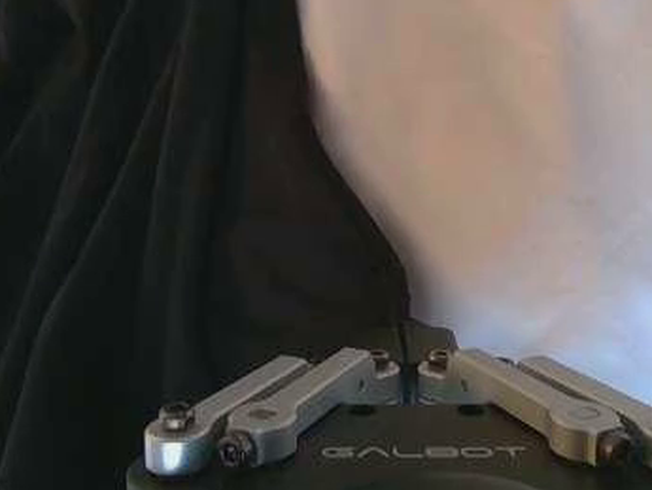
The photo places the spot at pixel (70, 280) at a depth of 29.5cm.
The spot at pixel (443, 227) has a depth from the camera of 23.9cm.
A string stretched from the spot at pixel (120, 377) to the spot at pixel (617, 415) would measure 20.0cm.
